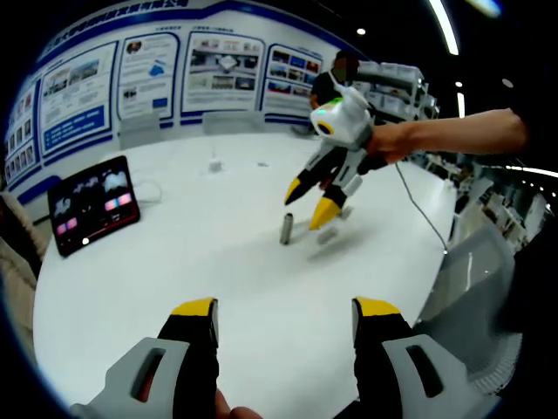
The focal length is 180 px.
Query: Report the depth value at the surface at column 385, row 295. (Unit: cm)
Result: 23.4 centimetres from the camera.
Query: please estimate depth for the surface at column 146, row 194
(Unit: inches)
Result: Around 14.7 inches.
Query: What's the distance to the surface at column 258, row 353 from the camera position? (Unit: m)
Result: It's roughly 0.155 metres from the lens.
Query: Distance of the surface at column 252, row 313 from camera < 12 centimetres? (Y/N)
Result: N
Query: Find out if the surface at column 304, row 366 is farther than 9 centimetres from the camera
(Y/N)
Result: Y
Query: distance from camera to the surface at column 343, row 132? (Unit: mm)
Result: Around 215 millimetres.
